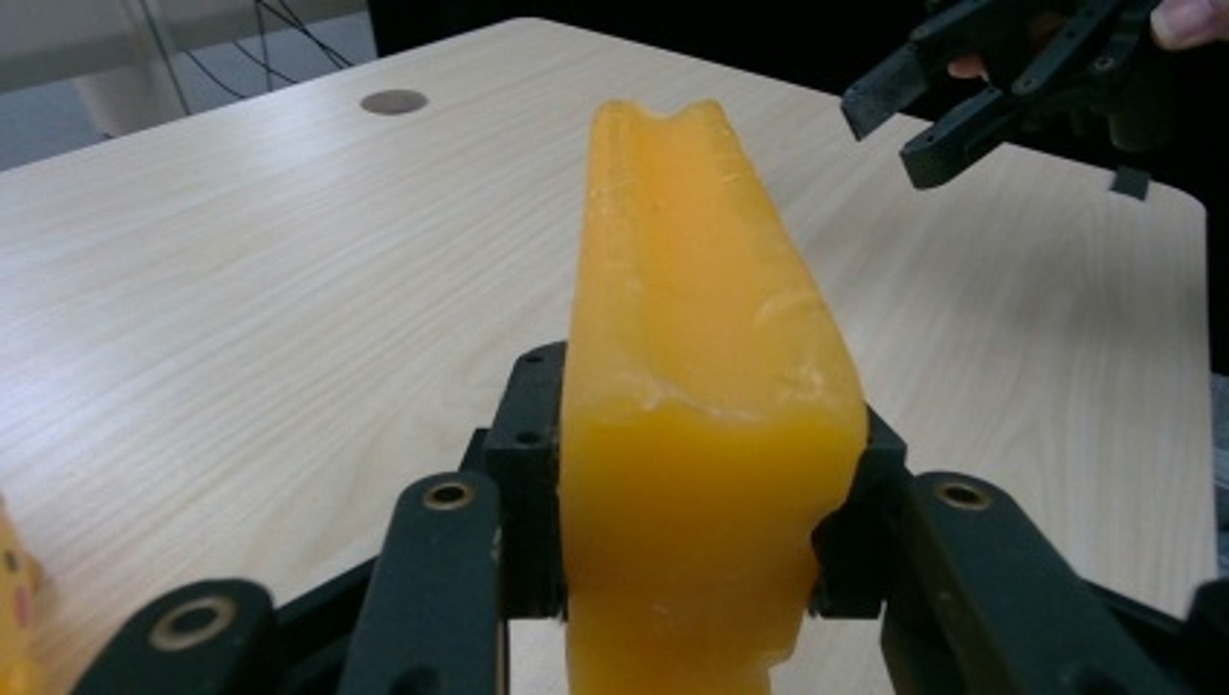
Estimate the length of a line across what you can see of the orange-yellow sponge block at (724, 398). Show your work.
Actual size ≈ 3.2 cm
Endpoints: (563, 398), (862, 398)
Size in pixels = 862 − 563 = 299 px
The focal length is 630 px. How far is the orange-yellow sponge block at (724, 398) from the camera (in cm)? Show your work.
Distance from the camera = focal length × actual size / size in pixels = 630 × 3.2 / 299 = 6.7 cm
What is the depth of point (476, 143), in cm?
44.1
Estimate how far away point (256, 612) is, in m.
0.055
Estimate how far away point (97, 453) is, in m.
0.227
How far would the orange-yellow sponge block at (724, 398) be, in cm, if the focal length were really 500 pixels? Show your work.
Distance from the camera = focal length × actual size / size in pixels = 500 × 3.2 / 299 = 5.4 cm
